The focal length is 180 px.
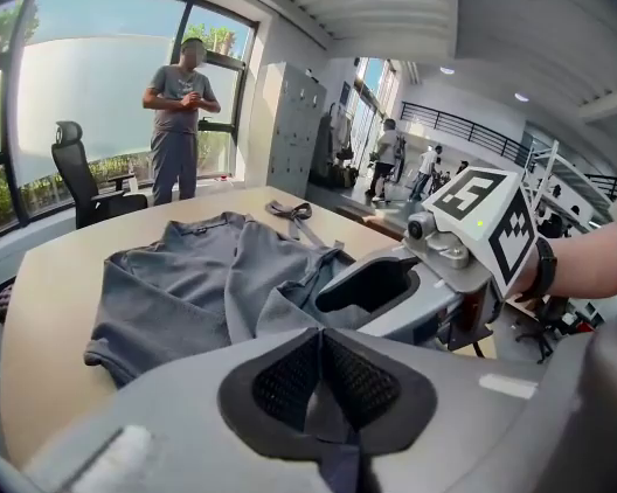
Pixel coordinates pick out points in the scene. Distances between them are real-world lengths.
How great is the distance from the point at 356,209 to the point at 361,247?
222.1cm

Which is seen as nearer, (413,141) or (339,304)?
(339,304)

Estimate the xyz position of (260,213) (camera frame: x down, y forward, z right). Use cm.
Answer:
(-11.1, 57.2, -16.2)

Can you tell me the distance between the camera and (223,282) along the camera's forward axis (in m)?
0.289

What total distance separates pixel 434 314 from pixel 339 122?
347.6 centimetres

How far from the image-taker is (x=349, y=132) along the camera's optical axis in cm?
292.9

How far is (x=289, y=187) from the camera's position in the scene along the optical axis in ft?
7.721

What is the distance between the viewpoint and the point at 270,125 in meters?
1.671

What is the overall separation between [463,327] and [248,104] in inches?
102.09

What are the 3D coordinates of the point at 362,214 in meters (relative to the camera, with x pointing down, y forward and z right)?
(-0.461, 2.421, 0.775)

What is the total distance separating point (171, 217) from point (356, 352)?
57.8cm

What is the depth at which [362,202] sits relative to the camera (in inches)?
111.36

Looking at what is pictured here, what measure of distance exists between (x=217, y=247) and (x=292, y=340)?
34.8 centimetres

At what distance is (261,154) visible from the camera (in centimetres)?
188.4

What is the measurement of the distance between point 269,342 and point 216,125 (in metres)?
2.571

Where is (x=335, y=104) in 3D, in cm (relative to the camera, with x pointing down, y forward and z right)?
(-251.9, 258.3, 46.5)

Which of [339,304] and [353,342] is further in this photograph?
[339,304]

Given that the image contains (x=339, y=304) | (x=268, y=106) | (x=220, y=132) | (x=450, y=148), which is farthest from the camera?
(x=450, y=148)

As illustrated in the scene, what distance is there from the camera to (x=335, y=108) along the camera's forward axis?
2.585 m

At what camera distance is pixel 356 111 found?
12.630 ft

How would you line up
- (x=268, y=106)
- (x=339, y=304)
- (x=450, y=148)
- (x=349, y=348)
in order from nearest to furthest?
(x=349, y=348), (x=339, y=304), (x=268, y=106), (x=450, y=148)

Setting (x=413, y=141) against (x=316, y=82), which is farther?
(x=413, y=141)

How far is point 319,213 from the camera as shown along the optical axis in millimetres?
680
